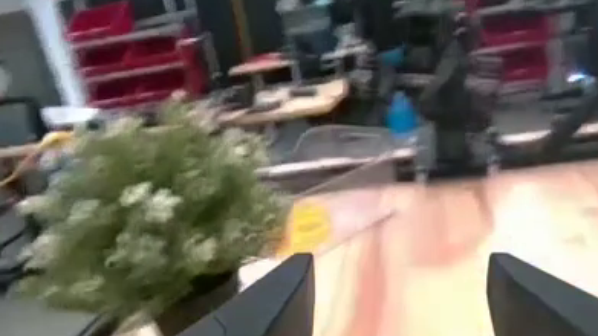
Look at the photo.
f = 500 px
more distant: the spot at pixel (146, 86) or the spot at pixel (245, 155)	the spot at pixel (146, 86)
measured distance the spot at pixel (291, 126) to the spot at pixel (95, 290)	6 ft
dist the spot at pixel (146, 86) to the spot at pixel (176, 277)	16 ft
